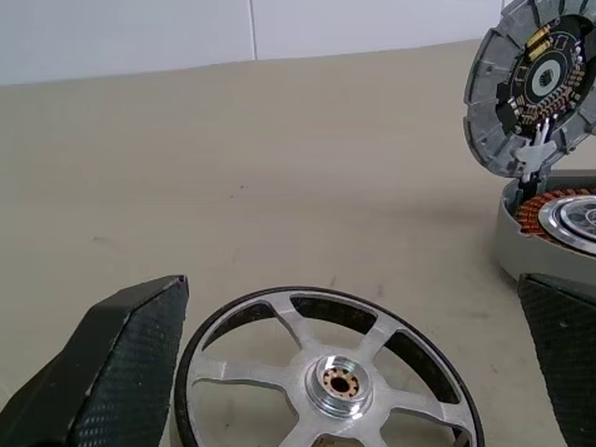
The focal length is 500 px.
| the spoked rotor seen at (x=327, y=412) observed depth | 12 centimetres |
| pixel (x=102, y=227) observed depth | 27 centimetres |
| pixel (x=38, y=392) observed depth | 6 centimetres |
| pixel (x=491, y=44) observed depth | 19 centimetres |
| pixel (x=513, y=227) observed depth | 21 centimetres |
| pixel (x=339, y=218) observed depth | 27 centimetres |
